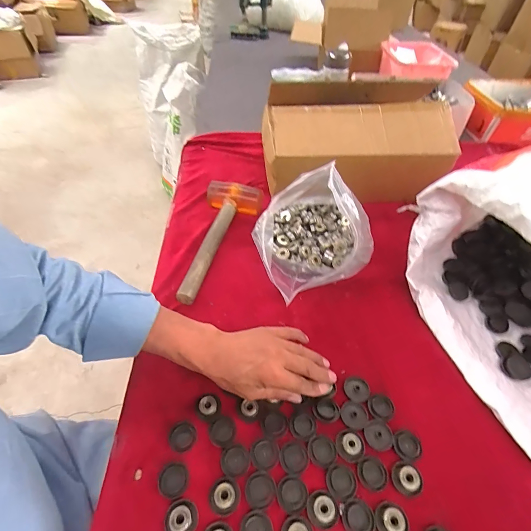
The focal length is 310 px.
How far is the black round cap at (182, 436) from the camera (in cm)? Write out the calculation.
Edge pixels: (182, 421), (182, 452)
Physical size ≈ 3.7 cm
Size in the image = 452 - 421 = 31 px
Depth = focal length · physical size / size in the image = 310 · 3.7 / 31 = 37.0 cm
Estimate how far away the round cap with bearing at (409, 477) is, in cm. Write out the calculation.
Edge pixels: (407, 463), (407, 496)
Physical size ≈ 3.6 cm
Size in the image = 496 - 463 = 33 px
Depth = focal length · physical size / size in the image = 310 · 3.6 / 33 = 33.8 cm
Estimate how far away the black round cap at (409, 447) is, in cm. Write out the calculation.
Edge pixels: (407, 430), (407, 461)
Physical size ≈ 3.7 cm
Size in the image = 461 - 430 = 31 px
Depth = focal length · physical size / size in the image = 310 · 3.7 / 31 = 37.0 cm
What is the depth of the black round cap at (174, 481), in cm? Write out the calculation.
Edge pixels: (173, 462), (173, 499)
Physical size ≈ 3.9 cm
Size in the image = 499 - 462 = 37 px
Depth = focal length · physical size / size in the image = 310 · 3.9 / 37 = 32.7 cm
